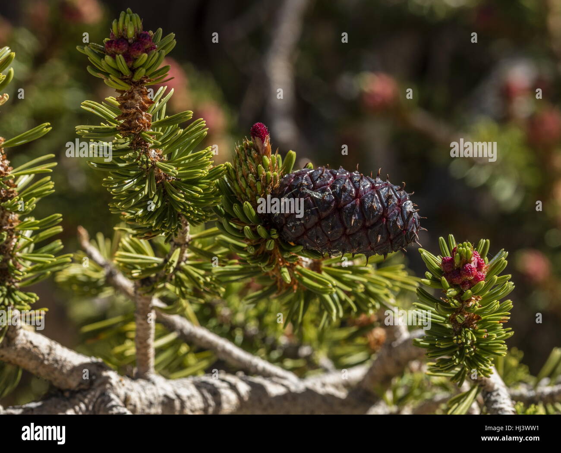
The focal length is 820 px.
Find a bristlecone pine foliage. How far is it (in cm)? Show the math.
Location: (150, 161)
Opposite edges: (121, 13), (179, 295)
Apparent span = √((179 - 121)² + (295 - 13)²) = 288 px
Actual span ≈ 12.1 cm
Distance from the camera = focal length × actual span / apparent span = 820 × 12.1 / 288 = 34.5 cm
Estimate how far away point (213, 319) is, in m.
0.509
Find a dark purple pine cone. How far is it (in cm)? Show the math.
Location: (347, 213)
Opposite edges: (272, 195), (418, 224)
Apparent span = √((418 - 272)² + (224 - 195)²) = 149 px
Actual span ≈ 6.2 cm
Distance from the camera = focal length × actual span / apparent span = 820 × 6.2 / 149 = 34.1 cm
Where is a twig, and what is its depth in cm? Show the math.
Location: (185, 325)
Opposite edges: (78, 234), (295, 378)
Apparent span = √((295 - 78)² + (378 - 234)²) = 260 px
Actual span ≈ 14.3 cm
Distance from the camera = focal length × actual span / apparent span = 820 × 14.3 / 260 = 45.1 cm
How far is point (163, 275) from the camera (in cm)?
37.4
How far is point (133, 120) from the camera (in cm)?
33.4
